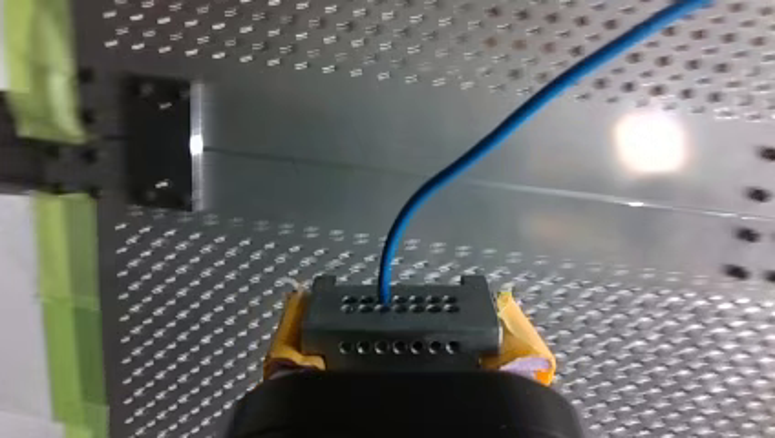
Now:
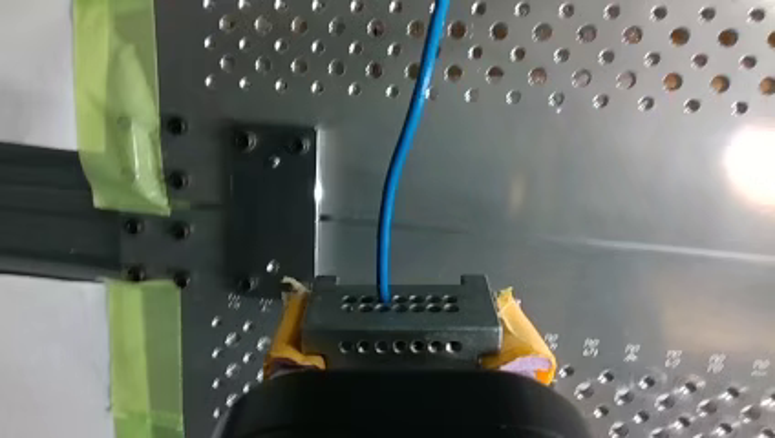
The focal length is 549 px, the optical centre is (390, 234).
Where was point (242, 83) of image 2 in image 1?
[135, 46]
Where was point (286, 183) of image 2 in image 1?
[172, 121]
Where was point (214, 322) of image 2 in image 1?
[120, 226]
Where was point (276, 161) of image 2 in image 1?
[164, 105]
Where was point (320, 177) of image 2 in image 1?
[199, 119]
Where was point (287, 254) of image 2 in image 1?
[173, 174]
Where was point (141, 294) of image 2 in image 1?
[62, 204]
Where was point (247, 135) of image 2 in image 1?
[143, 85]
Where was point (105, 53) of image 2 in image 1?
[29, 18]
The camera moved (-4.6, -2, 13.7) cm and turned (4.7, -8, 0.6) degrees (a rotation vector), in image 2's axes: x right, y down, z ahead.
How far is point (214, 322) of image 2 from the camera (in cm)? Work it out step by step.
Same point in image 1: (120, 226)
Lens distortion: small
Corrected for the turn = (120, 226) rotated by (-4.7, 8, -0.6) degrees = (209, 273)
Parallax in y = 273 - 322 = -49 px
Pixels from centre = 273 - 234 = 39 px
Depth = (focal length × move down - pixels from centre × move ahead) / parallax = (549 × (-2) - 39 × 13.7) / (-49) = (-1098 - 534.3) / (-49) = -1632.3 / (-49) = 33.3 cm
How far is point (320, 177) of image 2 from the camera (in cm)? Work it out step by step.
Same point in image 1: (199, 119)
Lens distortion: small
Corrected for the turn = (199, 119) rotated by (-4.7, 8, -0.6) degrees = (283, 170)
Parallax in x = 283 - 320 = -37 px
Pixels from centre = 283 - 390 = -107 px
Depth = (focal length × move right - pixels from centre × move ahead) / parallax = (549 × (-4.6) - (-107) × 13.7) / (-37) = (-2525.4 - (-1465.9)) / (-37) = -1059.5 / (-37) = 28.6 cm
